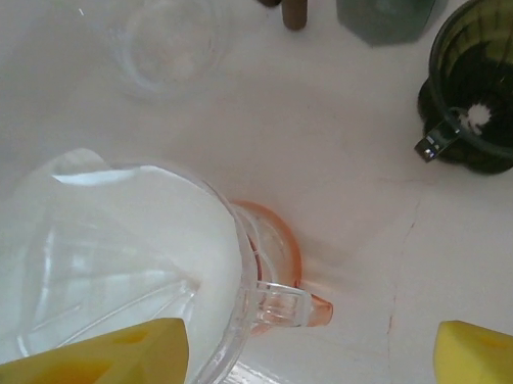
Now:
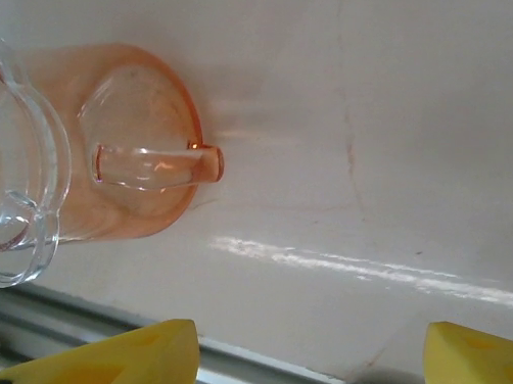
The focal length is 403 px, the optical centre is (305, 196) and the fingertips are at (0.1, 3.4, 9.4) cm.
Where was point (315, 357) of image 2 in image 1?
out of view
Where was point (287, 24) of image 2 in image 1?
[371, 231]
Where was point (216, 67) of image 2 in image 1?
[316, 239]
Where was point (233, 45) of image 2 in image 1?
[332, 230]
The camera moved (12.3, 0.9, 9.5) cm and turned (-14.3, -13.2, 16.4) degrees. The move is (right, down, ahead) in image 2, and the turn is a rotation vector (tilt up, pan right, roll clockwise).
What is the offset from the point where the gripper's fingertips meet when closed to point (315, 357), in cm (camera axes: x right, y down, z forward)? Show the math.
In image 1: out of view, so can't triangulate
Depth ≈ 21.6 cm
Right of the camera = (x - centre x) × depth / focal length = (315 - 305) × 21.6 / 403 = 0.5 cm
Down from the camera = (y - centre y) × depth / focal length = (357 - 196) × 21.6 / 403 = 8.6 cm
From the fingertips = (right, down, depth) - fingertips = (0.5, 8.6, 21.6) - (0.1, 3.4, 9.4) = (0.4, 5.2, 12.2) cm
Between the fingers? no
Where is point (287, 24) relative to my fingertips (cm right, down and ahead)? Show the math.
In image 1: (371, 231)
Lens distortion: small
Without the rotation = (371, 231) rotated by (14.3, 13.2, -16.4) degrees = (466, 93)
Parallax in x = 466 - 287 = 179 px
Pixels from centre = 466 - 305 = 161 px
Depth = (focal length × move right - pixels from centre × move ahead) / parallax = (403 × 12.3 - 161 × 9.5) / 179 = (4956.9 - 1529.5) / 179 = 3427.4 / 179 = 19.1 cm
Right of the camera = (x - centre x) × depth / focal length = (287 - 305) × 19.1 / 403 = -0.9 cm
Down from the camera = (y - centre y) × depth / focal length = (24 - 196) × 19.1 / 403 = -8.2 cm
From the fingertips = (right, down, depth) - fingertips = (-0.9, -8.2, 19.1) - (0.1, 3.4, 9.4) = (-1.0, -11.6, 9.7) cm
Between the fingers? no
